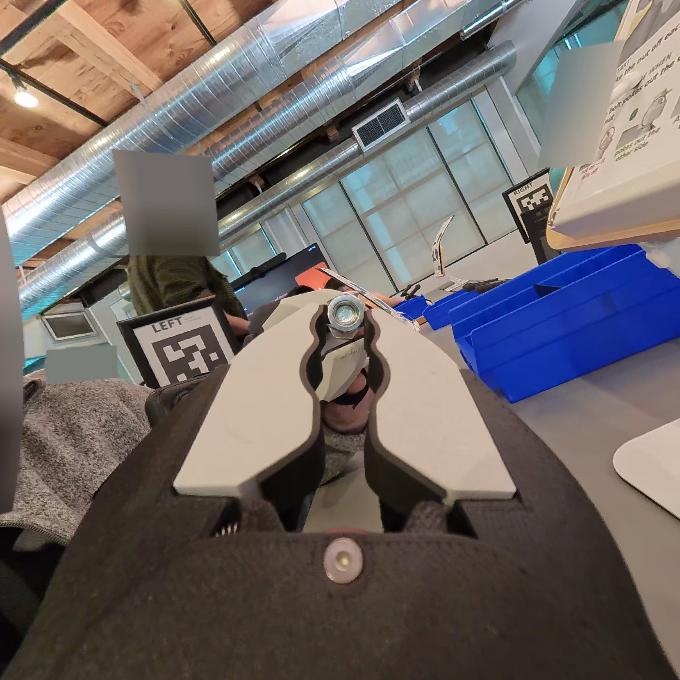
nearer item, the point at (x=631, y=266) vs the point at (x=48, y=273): The point at (x=631, y=266).
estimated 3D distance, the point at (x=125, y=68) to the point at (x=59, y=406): 3095 mm.
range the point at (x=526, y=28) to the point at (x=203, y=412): 5404 mm.
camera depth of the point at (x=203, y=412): 80 mm.
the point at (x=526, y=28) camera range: 3581 mm.
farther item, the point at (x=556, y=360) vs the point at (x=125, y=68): The point at (x=125, y=68).
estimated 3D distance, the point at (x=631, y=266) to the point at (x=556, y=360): 115 mm.
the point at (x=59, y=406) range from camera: 341 mm.
